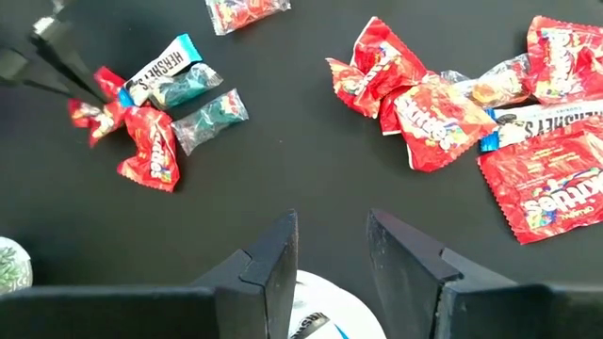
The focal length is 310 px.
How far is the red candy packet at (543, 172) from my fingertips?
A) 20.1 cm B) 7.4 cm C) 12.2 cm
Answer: A) 20.1 cm
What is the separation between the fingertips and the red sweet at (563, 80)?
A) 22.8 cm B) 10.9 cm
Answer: A) 22.8 cm
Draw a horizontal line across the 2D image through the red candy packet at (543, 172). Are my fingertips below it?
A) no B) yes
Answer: B) yes
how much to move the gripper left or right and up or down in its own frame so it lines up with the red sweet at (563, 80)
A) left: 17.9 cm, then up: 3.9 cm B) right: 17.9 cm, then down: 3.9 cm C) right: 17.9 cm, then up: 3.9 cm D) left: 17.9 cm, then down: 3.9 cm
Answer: C) right: 17.9 cm, then up: 3.9 cm
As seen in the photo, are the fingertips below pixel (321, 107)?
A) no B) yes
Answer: B) yes
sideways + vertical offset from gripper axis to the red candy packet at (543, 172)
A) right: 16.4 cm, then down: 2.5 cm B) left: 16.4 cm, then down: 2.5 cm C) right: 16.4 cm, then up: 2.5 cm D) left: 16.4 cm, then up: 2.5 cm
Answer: A) right: 16.4 cm, then down: 2.5 cm
